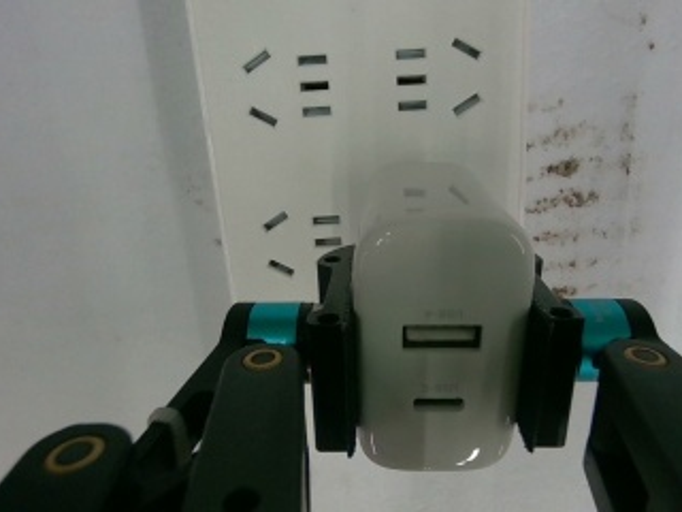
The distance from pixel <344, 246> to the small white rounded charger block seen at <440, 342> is six centimetres.
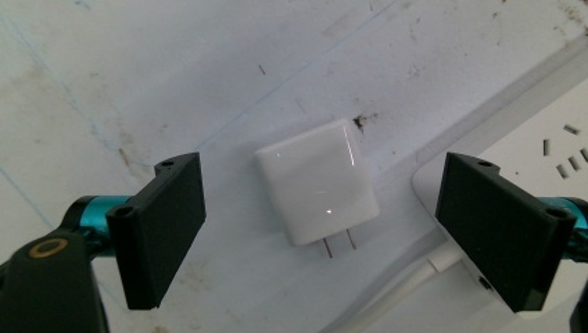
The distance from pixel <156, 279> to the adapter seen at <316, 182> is eight centimetres.
